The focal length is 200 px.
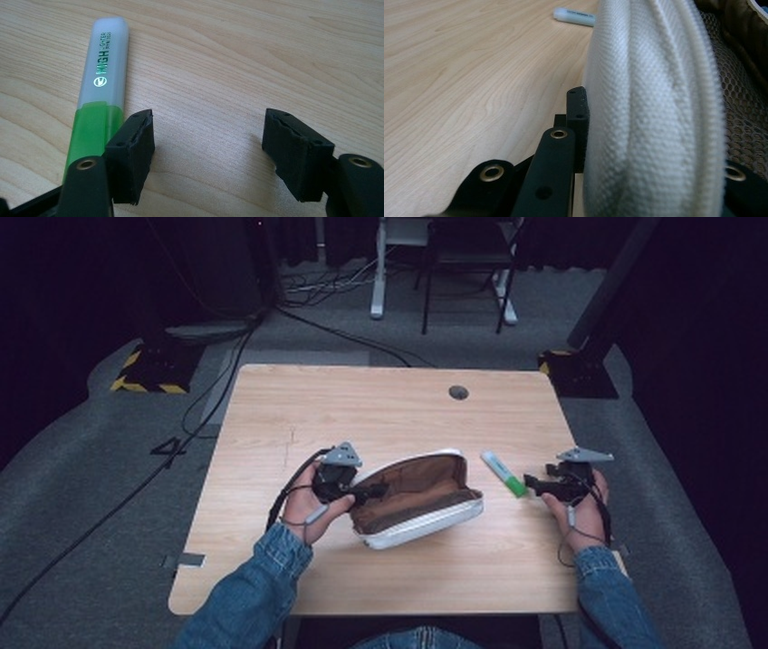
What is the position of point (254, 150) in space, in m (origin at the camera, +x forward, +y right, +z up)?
(0.106, 0.034, -0.023)

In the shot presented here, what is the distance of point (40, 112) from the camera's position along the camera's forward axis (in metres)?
0.119

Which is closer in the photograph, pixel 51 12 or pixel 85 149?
pixel 85 149

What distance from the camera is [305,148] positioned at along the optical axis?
0.205 feet

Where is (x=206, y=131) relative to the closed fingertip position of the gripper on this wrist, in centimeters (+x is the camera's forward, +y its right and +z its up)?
(0.0, -0.1, -0.7)

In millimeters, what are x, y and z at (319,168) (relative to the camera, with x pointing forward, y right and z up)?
(63, 41, -20)

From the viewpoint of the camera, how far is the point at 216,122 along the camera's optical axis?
0.115 meters

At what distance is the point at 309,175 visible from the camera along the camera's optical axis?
64 mm

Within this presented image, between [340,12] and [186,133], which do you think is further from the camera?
[340,12]

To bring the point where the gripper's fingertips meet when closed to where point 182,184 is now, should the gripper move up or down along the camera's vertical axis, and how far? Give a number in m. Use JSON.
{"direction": "down", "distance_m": 0.032}

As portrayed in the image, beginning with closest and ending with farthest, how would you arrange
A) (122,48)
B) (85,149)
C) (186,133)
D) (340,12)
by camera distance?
(85,149) → (186,133) → (122,48) → (340,12)

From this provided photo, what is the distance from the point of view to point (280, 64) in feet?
0.456

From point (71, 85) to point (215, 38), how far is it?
108mm

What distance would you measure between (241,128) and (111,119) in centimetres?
7.1

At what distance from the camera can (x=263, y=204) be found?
0.093m

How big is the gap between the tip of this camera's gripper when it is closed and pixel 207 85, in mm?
28

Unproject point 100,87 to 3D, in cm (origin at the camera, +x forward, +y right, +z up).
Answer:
(11.1, -5.2, 1.2)

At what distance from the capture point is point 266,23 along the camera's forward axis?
6.38 inches

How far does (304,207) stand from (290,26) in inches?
5.33

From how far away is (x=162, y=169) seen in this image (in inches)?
3.99

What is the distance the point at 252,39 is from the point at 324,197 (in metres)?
0.115

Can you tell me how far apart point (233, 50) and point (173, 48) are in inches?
1.75

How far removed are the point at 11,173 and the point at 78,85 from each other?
0.059m

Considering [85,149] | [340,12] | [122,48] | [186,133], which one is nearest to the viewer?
[85,149]

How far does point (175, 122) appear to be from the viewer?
0.115m

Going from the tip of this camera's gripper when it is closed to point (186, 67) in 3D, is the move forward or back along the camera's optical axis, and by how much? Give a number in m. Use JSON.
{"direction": "forward", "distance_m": 0.025}

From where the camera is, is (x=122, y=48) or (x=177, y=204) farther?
(x=122, y=48)
